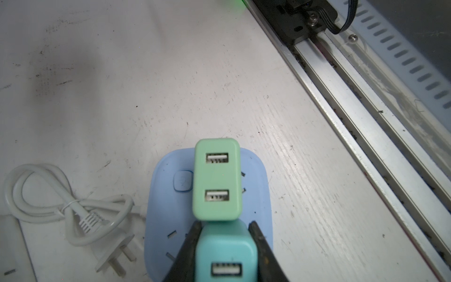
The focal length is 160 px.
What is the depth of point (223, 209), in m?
0.08
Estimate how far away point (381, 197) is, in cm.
14.5
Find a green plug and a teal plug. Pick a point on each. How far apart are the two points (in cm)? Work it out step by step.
Green plug: pixel (216, 179), depth ≈ 8.3 cm
Teal plug: pixel (225, 254), depth ≈ 6.7 cm
Offset in the image plane ≈ 2.6 cm
Depth offset = 8.3 - 6.7 = 1.6 cm
Straight-line distance = √(offset in the image plane² + depth offset²) = √(2.6² + 1.6²) = 3.1 cm
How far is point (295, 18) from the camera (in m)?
0.19
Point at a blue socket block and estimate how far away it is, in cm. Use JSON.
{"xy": [258, 195], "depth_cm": 12.3}
